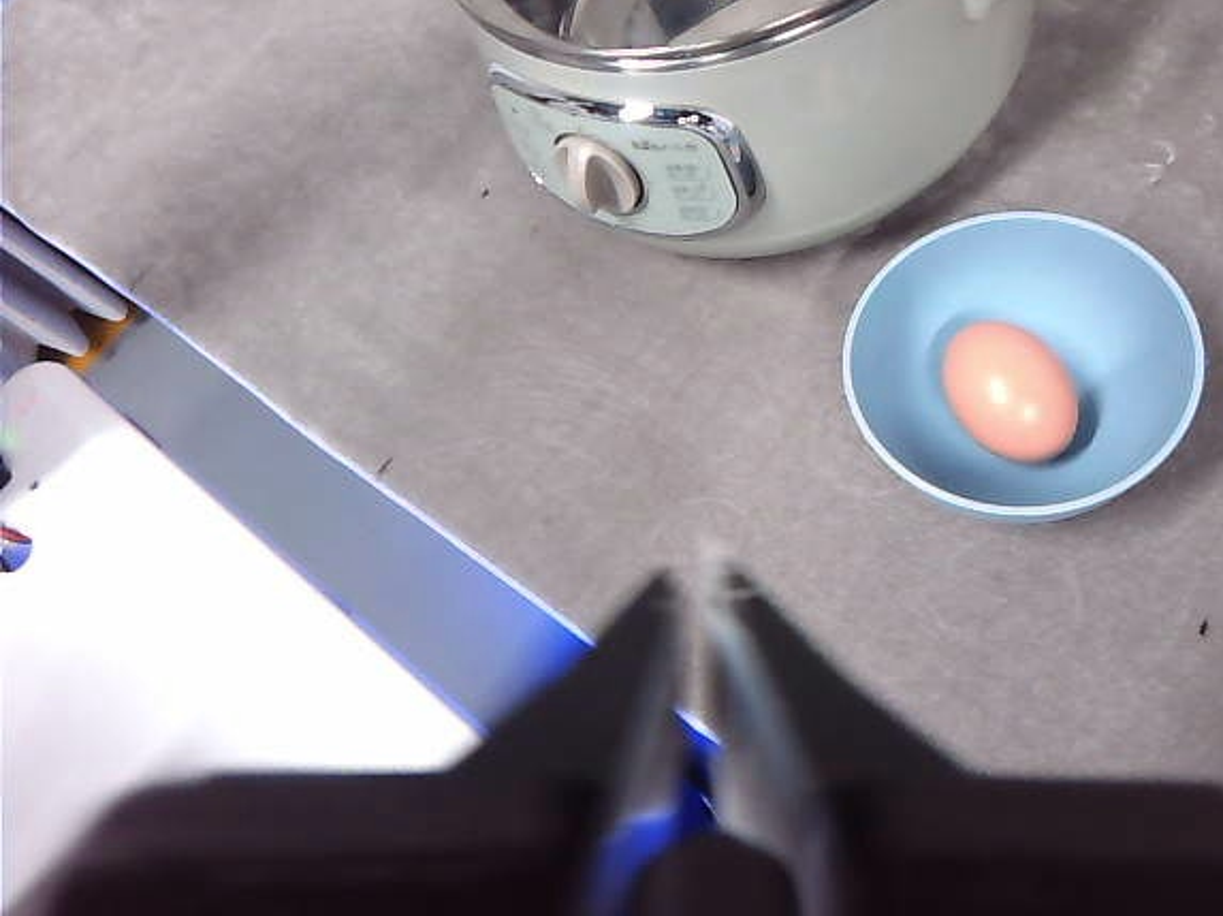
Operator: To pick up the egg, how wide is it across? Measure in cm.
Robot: 5.9
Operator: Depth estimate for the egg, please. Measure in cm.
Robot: 35.6
